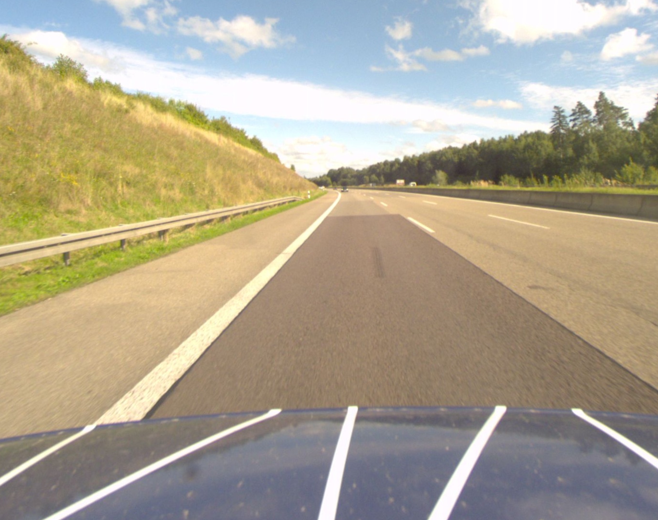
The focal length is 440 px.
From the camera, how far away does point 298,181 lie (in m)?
68.5

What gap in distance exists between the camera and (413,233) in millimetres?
13984

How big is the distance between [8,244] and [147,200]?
8164 millimetres

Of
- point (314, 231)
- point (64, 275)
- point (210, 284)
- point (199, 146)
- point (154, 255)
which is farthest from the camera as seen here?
point (199, 146)

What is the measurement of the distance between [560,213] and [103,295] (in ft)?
60.9

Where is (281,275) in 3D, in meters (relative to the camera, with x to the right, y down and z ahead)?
(-0.86, 0.25, 8.39)

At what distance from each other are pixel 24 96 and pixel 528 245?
22849 mm

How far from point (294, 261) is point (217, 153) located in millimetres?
39685

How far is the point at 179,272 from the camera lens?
363 inches

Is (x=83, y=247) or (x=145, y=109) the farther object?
(x=145, y=109)

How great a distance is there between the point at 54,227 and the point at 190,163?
849 inches

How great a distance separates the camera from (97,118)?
84.9 ft

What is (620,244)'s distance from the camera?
1007 centimetres

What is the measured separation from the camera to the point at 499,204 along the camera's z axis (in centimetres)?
2704

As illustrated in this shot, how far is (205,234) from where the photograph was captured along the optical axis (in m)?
14.6

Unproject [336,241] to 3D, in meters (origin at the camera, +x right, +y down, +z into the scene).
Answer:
(0.26, -0.58, 12.81)

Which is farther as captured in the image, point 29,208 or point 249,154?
point 249,154

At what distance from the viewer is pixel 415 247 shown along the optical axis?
429 inches

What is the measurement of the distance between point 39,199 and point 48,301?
7355 millimetres

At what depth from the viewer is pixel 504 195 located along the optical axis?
1212 inches

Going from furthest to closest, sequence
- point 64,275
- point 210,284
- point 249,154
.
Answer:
point 249,154
point 64,275
point 210,284

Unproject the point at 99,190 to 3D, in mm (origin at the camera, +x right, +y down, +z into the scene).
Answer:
(-7648, -2402, 14936)

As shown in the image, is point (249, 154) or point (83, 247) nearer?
point (83, 247)
